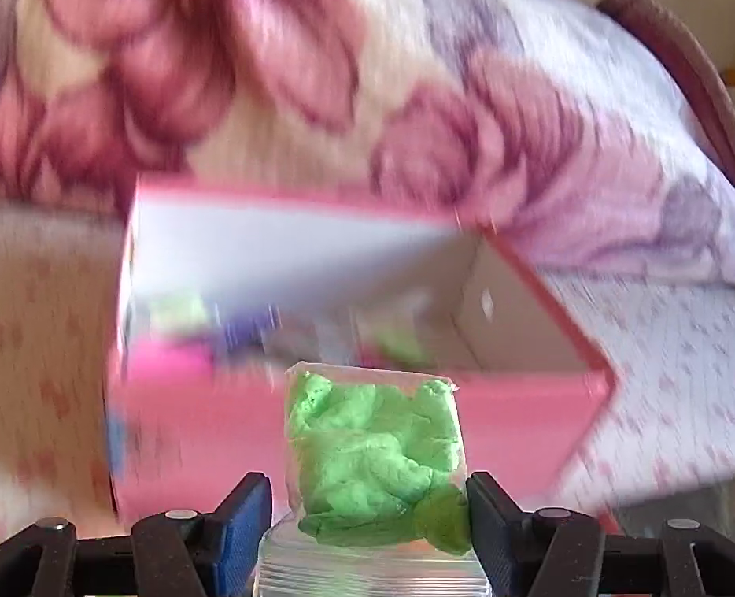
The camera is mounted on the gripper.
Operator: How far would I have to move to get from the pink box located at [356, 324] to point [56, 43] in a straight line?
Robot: 38.7 cm
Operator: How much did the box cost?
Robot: The photo can't show its price.
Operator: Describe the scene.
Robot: A black gripper holds a clear plastic packet of soft, lumpy green material in front of an open pink box. The box has a pale interior with several blurry colorful items inside. It sits on a pale patterned cloth, with a large floral pillow or cushion behind it.
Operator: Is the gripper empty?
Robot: No, it's holding something.
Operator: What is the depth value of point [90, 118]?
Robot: 49.3 cm
